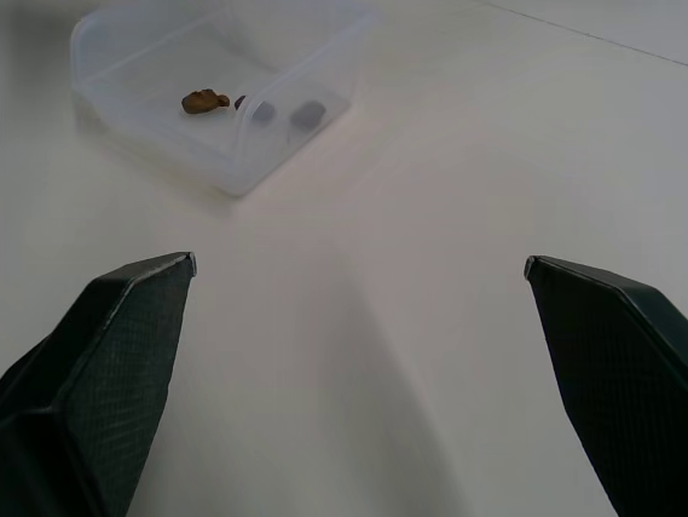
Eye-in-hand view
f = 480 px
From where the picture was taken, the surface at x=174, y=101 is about 25 centimetres away.
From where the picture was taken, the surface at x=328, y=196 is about 21 centimetres away.
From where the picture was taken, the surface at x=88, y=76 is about 24 centimetres away.
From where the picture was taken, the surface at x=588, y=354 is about 8 centimetres away.
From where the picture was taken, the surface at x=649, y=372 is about 6 centimetres away.
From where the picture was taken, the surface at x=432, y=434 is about 14 centimetres away.
